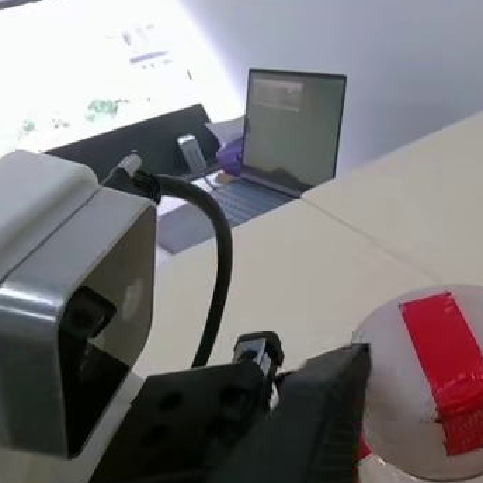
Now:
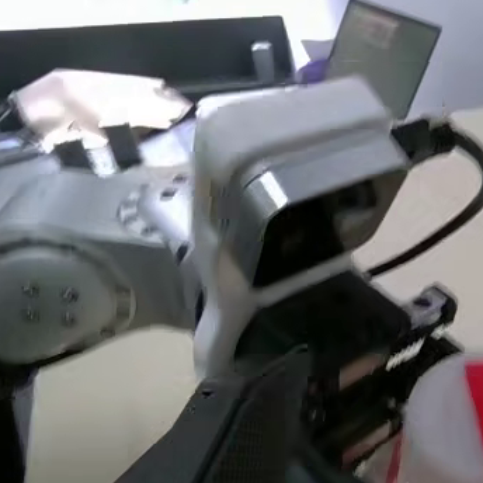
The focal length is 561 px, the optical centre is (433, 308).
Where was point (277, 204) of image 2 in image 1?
moved
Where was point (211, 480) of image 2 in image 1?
on the gripper
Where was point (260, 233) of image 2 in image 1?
moved
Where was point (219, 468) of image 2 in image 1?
on the gripper
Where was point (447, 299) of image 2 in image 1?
moved
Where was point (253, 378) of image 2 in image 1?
on the gripper
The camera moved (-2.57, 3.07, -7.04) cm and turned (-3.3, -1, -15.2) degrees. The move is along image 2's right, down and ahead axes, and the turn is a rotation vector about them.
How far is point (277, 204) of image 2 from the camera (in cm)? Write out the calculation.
Match in image 1: it moved, so can't triangulate
Depth by eye: about 11.7 cm
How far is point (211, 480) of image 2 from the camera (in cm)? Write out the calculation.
Match in image 1: it moves with the camera, so can't triangulate
Depth by eye: about 6.4 cm
